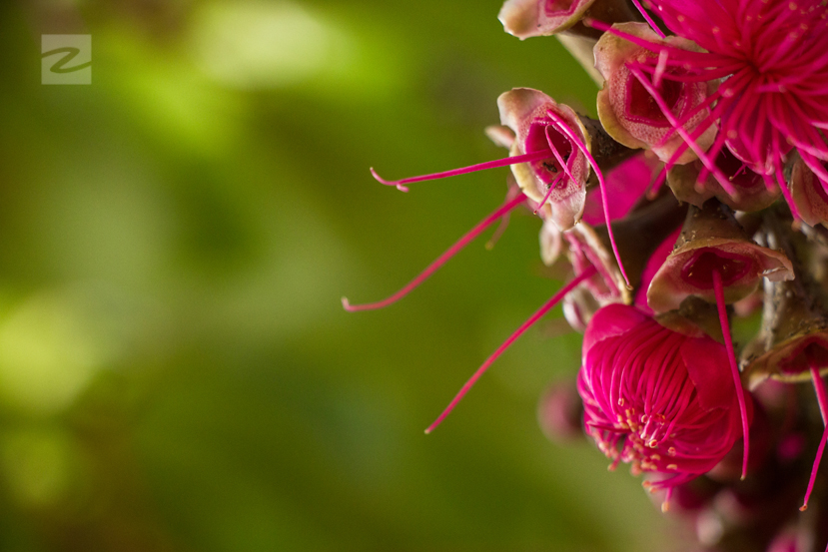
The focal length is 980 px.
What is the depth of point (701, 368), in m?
0.135
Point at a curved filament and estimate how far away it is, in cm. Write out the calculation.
Location: (441, 259)
Edges: (348, 310), (525, 197)
Span in the image = sqrt((525 - 348)^2 + (310 - 197)^2) = 210 px
True span ≈ 3.2 cm
Distance = focal length * true span / span in the image = 980 * 3.2 / 210 = 14.9 cm
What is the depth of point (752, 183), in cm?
13.1
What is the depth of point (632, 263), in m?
0.145
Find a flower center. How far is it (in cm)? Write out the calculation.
Location: (716, 263)
Edges: (681, 272), (755, 264)
Span in the image = sqrt((755 - 681)^2 + (272 - 264)^2) = 74 px
True span ≈ 1.0 cm
Distance = focal length * true span / span in the image = 980 * 1.0 / 74 = 13.2 cm
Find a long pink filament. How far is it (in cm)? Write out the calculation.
Location: (733, 362)
Edges: (715, 269), (745, 476)
Span in the image = sqrt((745 - 715)^2 + (476 - 269)^2) = 209 px
True span ≈ 2.8 cm
Distance = focal length * true span / span in the image = 980 * 2.8 / 209 = 13.1 cm
